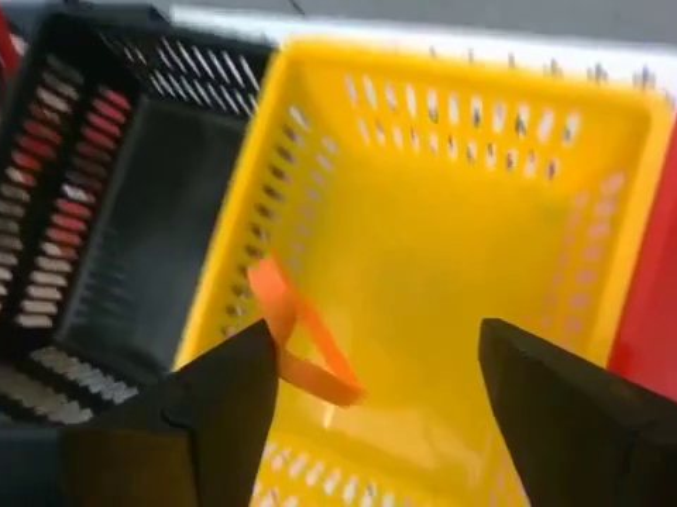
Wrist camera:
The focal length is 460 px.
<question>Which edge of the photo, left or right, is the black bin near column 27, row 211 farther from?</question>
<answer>right</answer>
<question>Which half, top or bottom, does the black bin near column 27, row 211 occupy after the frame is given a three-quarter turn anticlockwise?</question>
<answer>top</answer>
